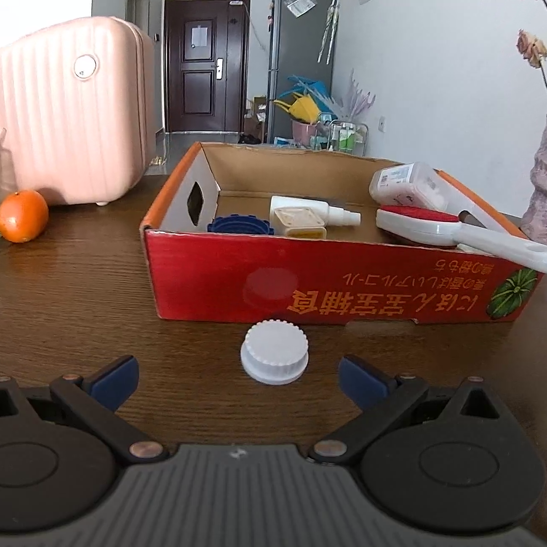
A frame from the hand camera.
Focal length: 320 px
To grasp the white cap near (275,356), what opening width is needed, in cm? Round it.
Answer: roughly 4 centimeters
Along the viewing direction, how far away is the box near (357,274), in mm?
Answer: roughly 180 millimeters
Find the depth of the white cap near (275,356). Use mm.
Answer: roughly 172 millimeters
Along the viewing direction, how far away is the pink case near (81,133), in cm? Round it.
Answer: roughly 29 centimeters
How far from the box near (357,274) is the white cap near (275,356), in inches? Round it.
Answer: roughly 3 inches
